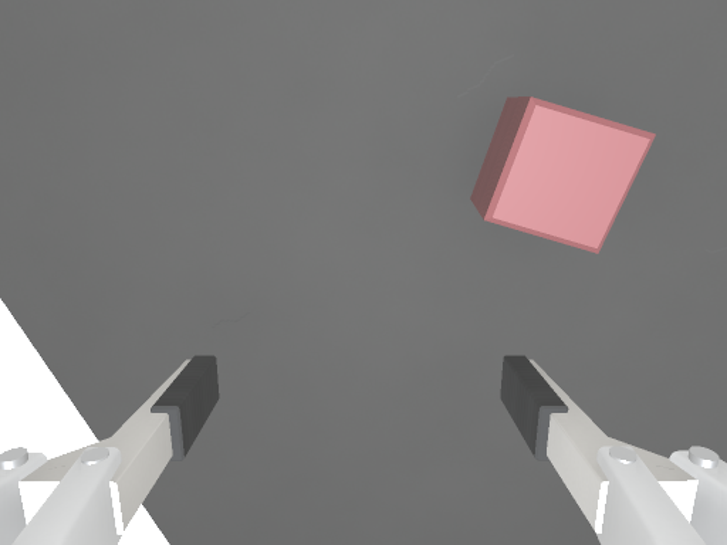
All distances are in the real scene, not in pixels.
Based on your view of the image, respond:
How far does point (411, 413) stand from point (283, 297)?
0.062 m

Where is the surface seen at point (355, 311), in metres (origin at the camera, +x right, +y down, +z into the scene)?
(-0.003, 0.013, 0.158)

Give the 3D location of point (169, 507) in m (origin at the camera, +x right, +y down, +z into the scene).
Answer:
(-0.080, 0.097, 0.196)

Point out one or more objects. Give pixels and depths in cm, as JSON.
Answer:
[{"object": "block", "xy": [558, 172], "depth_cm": 10.9}]

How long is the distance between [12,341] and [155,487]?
3.10 inches

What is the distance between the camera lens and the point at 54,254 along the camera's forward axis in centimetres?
16.0

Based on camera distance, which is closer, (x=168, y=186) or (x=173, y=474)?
(x=168, y=186)

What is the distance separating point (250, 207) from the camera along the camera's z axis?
14.9cm

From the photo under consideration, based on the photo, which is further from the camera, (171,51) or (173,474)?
(173,474)

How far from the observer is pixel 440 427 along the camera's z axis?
0.171m

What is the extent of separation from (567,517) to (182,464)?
15.0 cm

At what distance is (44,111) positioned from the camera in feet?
0.473

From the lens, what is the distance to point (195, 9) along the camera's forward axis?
0.131 metres

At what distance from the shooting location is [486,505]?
0.182 m

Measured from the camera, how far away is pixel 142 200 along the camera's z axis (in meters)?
0.151

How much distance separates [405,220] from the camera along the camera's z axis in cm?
14.6

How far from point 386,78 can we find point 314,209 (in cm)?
4.3

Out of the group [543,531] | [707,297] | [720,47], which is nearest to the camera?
[720,47]
